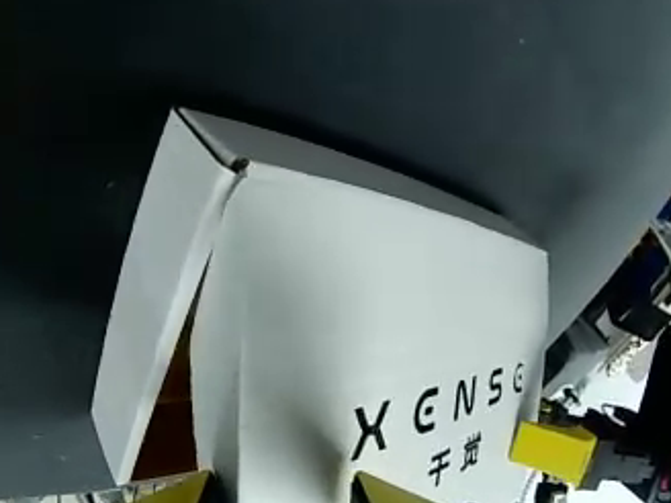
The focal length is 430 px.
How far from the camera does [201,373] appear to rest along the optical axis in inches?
3.92

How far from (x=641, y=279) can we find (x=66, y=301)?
13.674ft

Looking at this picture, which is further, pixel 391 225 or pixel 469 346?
pixel 469 346

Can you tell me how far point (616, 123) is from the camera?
0.26 metres

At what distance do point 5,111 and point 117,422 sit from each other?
0.11 meters

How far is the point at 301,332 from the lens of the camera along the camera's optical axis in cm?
9.9

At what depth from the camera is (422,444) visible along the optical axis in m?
0.14

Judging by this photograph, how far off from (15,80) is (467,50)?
0.15 meters

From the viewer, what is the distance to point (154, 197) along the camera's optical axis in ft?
0.36

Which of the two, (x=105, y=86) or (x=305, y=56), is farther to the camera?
(x=305, y=56)

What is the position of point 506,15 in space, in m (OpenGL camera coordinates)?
(0.071, 0.098, -0.148)

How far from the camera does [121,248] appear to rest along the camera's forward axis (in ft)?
0.41

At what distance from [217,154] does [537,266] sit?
0.594 feet

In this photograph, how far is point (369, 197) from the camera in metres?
0.12

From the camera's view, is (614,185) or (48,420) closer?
(48,420)

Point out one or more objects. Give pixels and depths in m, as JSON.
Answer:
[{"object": "printed lid", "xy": [363, 334], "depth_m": 0.113}]

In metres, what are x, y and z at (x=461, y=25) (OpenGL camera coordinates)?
(0.048, 0.085, -0.141)

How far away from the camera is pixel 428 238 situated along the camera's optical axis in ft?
0.44
